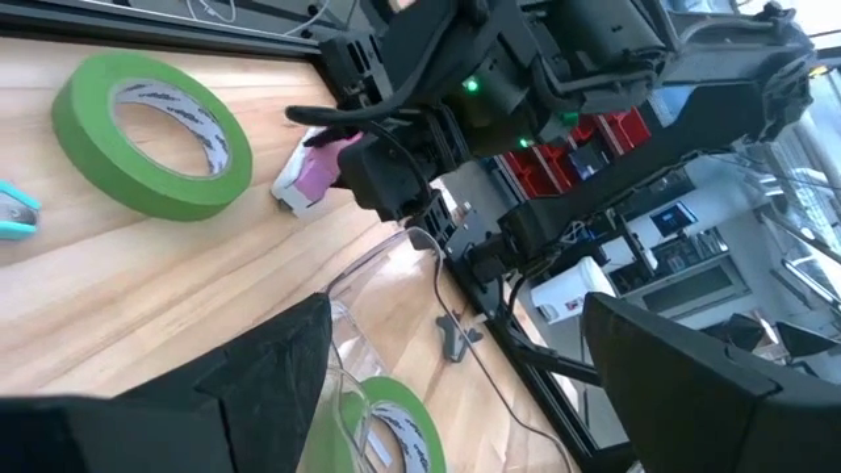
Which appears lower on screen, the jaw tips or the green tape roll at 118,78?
the jaw tips
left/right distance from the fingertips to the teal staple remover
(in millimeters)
left: 210 mm
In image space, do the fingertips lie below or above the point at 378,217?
below
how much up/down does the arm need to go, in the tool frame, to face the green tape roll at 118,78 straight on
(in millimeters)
up: 61 mm
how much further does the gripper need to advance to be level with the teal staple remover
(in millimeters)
approximately 104 mm
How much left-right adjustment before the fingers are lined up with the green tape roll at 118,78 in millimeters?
left: 210 mm
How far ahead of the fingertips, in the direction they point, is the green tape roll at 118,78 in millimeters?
approximately 197 mm
